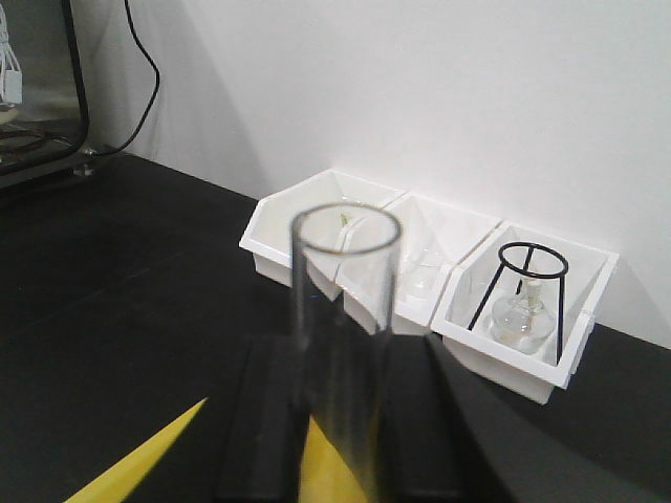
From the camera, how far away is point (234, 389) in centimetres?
9.5

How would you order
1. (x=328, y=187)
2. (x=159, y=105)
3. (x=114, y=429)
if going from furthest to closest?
(x=159, y=105) → (x=328, y=187) → (x=114, y=429)

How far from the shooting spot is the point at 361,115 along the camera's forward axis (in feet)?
2.758

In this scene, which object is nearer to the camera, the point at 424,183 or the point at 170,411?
the point at 170,411

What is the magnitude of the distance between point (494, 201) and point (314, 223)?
70.3 centimetres

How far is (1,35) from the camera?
912 millimetres

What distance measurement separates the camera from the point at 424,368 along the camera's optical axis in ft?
0.337

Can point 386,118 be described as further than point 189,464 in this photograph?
Yes

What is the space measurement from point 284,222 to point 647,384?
537mm

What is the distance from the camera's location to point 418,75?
2.493 feet

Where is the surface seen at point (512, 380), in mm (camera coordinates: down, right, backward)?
(169, 204, -600)

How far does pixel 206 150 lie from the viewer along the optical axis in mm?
1091

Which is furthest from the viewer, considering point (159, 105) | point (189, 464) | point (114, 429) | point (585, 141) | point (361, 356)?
point (159, 105)

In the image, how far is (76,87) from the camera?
1027mm

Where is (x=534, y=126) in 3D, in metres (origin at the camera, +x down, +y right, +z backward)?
(-0.144, 0.265, -0.692)

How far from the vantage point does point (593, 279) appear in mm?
662

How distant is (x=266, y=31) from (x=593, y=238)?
2.006 feet

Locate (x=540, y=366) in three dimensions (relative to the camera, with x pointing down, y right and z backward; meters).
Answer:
(0.141, 0.220, -0.557)

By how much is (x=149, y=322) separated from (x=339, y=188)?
0.388 m

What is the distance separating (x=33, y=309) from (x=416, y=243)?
1.850ft

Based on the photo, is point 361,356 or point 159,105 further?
point 159,105

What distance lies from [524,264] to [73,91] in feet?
2.948

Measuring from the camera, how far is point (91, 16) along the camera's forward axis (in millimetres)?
1139
